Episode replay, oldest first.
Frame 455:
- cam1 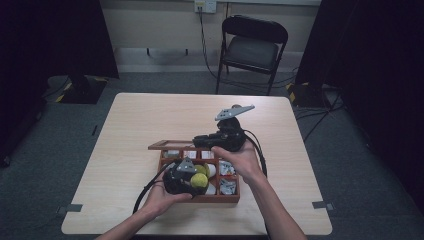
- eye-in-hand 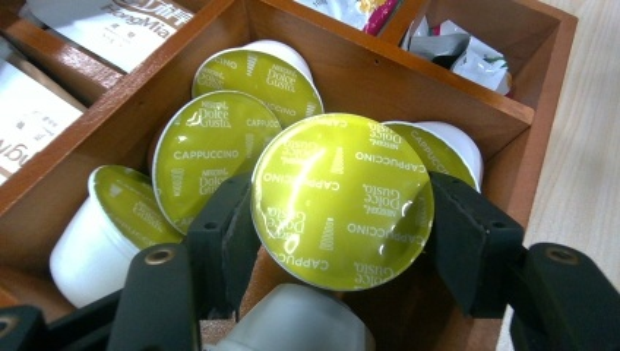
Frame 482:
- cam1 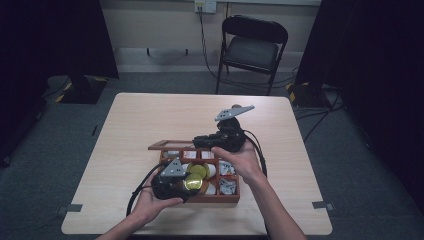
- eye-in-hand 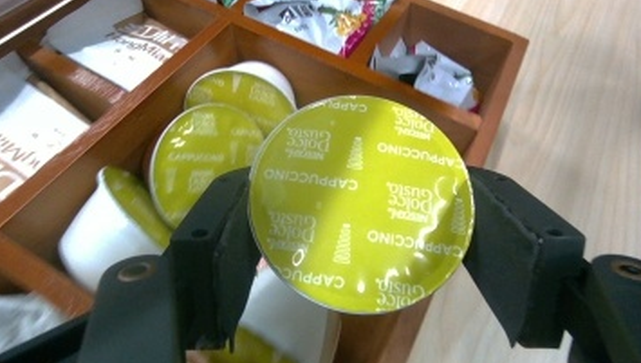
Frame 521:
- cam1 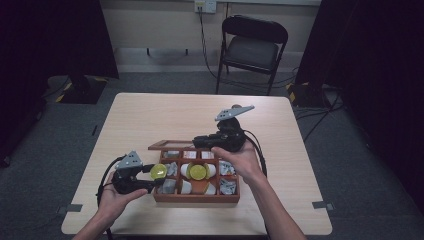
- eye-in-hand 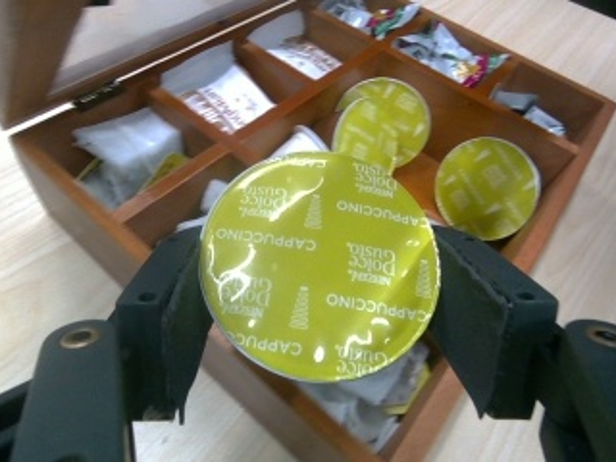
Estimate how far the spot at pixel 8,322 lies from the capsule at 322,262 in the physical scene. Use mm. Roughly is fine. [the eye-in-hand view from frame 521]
Approximately 164 millimeters.
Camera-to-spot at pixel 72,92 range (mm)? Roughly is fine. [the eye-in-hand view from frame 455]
Its depth is about 118 millimeters.
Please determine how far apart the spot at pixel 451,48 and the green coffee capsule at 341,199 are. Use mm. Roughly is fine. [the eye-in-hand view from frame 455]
Roughly 80 millimeters.
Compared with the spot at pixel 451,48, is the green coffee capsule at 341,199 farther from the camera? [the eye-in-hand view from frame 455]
No
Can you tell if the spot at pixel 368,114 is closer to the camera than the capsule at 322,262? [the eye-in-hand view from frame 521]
No
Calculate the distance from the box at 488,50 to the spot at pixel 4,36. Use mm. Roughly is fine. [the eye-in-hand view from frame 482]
Looks like 214 millimeters.
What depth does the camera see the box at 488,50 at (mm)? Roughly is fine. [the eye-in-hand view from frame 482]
The camera is 192 millimeters from the box at 488,50.
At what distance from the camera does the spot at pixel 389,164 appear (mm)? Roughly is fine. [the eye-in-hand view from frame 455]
I'd say 86 millimeters.
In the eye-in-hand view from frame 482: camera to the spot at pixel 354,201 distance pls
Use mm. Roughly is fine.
82 millimeters, roughly.
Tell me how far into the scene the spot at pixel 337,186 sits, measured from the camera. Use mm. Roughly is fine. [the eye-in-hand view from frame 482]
Around 83 millimeters.
